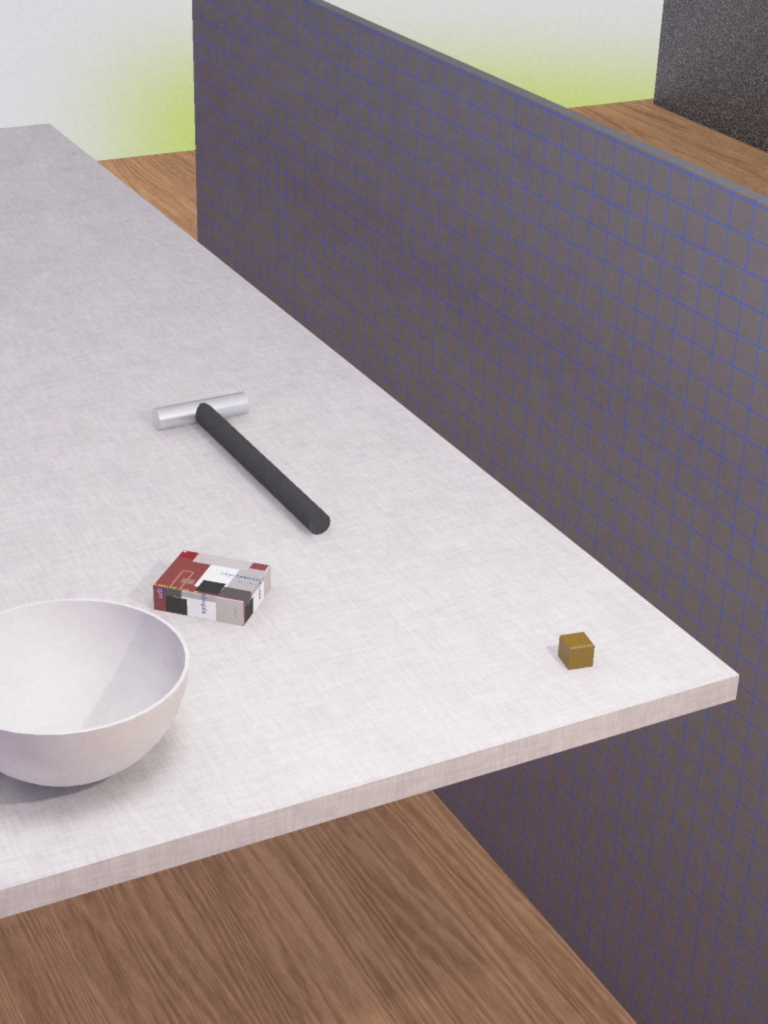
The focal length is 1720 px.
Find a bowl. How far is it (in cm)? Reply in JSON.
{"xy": [85, 688], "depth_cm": 145.7}
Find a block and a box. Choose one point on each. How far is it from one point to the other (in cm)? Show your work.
Block: at (576, 650), depth ≈ 152.7 cm
Box: at (212, 587), depth ≈ 159.6 cm
Difference in the image plane ≈ 33.5 cm
Depth difference = 159.6 - 152.7 = 6.9 cm
Distance = √(difference in the image plane² + depth difference²) = √(33.5² + 6.9²) = 34.2 cm
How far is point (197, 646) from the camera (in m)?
1.55
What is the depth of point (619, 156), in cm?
203.6
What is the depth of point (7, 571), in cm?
166.5
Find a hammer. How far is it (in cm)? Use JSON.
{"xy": [242, 451], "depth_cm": 186.4}
